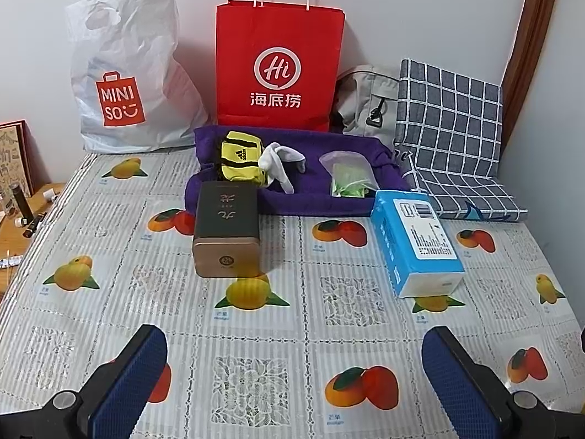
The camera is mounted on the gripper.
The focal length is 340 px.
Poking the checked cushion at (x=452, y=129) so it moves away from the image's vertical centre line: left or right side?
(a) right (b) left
b
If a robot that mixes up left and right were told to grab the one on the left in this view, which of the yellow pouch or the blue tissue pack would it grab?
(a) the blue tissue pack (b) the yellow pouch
a
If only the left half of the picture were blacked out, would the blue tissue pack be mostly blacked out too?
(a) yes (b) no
b
